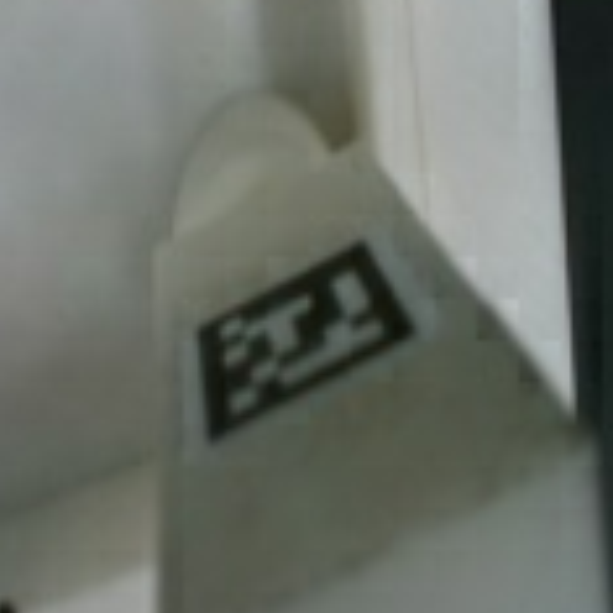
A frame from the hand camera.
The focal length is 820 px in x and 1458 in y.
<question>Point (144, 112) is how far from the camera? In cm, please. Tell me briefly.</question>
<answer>14.8 centimeters.</answer>
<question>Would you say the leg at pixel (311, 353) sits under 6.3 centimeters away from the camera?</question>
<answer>Nope.</answer>
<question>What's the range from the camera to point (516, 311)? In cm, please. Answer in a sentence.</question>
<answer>Its depth is about 13.5 centimeters.</answer>
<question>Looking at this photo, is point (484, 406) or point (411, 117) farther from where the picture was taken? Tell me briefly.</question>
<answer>Point (411, 117).</answer>
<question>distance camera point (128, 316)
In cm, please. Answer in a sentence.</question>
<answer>I'd say 15.5 centimeters.</answer>
